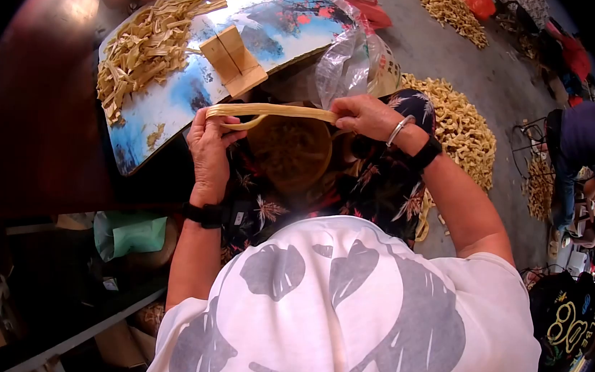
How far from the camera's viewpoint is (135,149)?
0.359m

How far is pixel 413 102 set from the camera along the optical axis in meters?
0.383

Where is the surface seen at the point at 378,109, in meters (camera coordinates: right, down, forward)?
(0.117, -0.114, 0.295)

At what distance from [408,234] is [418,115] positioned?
243 mm

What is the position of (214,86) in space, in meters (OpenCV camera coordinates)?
(-0.152, -0.190, 0.365)

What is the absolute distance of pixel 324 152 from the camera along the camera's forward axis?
609 millimetres

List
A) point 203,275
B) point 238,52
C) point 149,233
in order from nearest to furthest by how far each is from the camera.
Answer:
point 203,275, point 238,52, point 149,233

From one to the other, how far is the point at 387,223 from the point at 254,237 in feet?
0.886

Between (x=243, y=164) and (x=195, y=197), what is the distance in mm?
209

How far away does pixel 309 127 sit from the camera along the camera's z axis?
68.5cm

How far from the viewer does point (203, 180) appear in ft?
0.980

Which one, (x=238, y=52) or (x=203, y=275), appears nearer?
(x=203, y=275)

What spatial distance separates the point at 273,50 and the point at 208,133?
0.696ft

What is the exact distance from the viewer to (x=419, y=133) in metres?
0.272

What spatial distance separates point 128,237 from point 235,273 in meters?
0.552

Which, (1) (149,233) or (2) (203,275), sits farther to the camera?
(1) (149,233)

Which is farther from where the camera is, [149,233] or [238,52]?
[149,233]

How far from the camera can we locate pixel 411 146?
277 mm

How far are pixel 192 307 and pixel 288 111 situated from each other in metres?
0.314

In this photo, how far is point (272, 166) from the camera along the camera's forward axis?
26.79 inches

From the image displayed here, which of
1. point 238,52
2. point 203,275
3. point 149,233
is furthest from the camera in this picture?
point 149,233

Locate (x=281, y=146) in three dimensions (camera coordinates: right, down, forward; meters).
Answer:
(-0.050, -0.127, 0.704)

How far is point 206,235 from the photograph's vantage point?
0.297m
